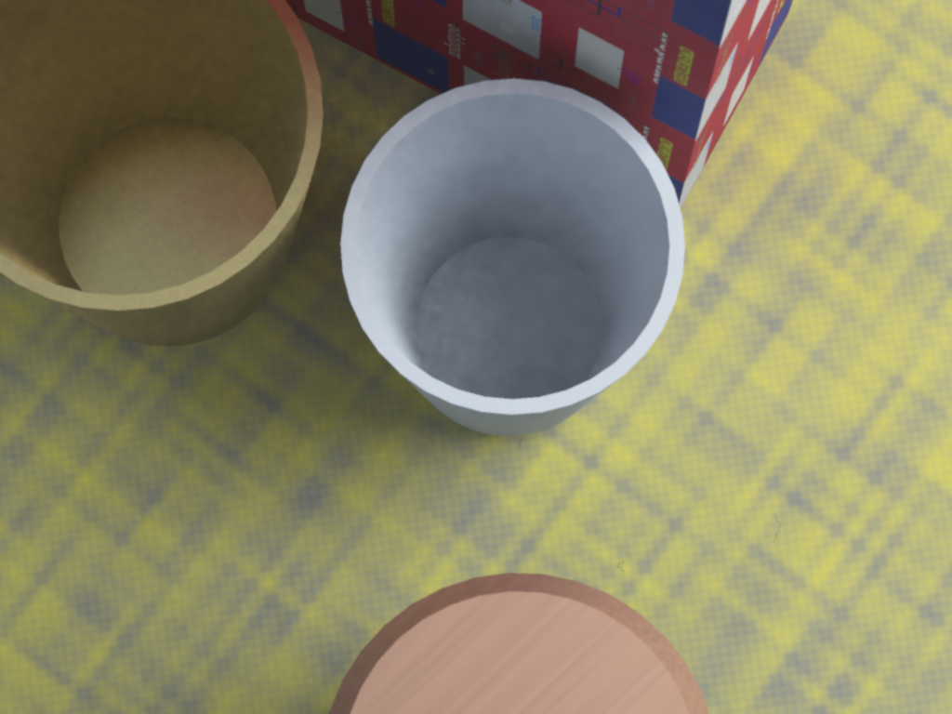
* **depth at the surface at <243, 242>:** 71.2 centimetres
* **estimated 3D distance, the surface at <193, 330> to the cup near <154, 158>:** 5.3 centimetres
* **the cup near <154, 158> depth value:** 71.6 centimetres
